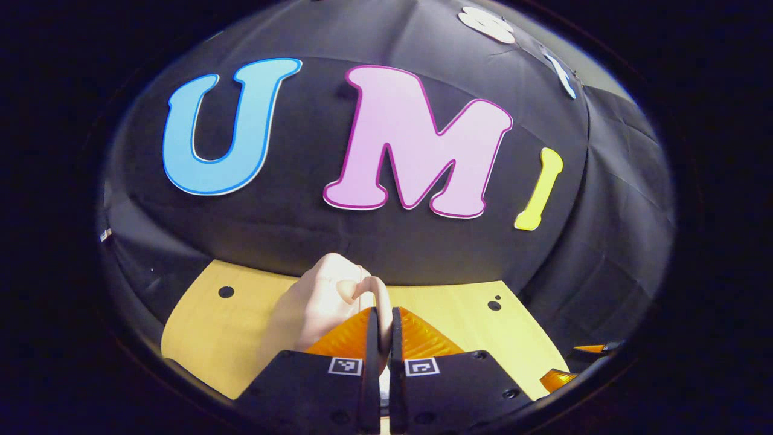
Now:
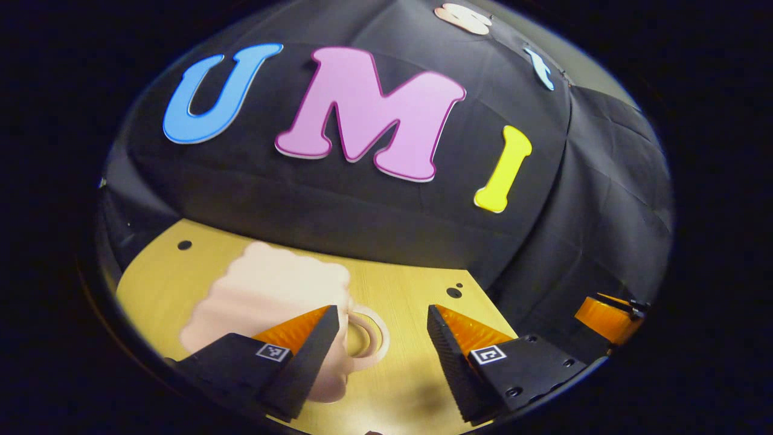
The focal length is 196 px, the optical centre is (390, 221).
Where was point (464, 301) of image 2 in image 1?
[504, 312]
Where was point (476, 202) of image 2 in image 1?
[516, 225]
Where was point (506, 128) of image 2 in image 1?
[543, 151]
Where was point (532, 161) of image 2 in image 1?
[562, 176]
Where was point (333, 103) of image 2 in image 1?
[386, 145]
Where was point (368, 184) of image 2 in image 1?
[421, 226]
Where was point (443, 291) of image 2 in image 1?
[485, 305]
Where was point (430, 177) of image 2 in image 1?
[480, 213]
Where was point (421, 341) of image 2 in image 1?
hidden
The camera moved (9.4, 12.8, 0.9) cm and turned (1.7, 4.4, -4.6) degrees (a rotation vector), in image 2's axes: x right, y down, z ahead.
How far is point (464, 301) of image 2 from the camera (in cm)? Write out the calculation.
In image 1: (504, 312)
Lens distortion: too large to triangulate
Estimated depth ≈ 55.7 cm
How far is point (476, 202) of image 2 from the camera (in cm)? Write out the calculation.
In image 1: (516, 225)
Lens distortion: too large to triangulate
Estimated depth ≈ 54.4 cm
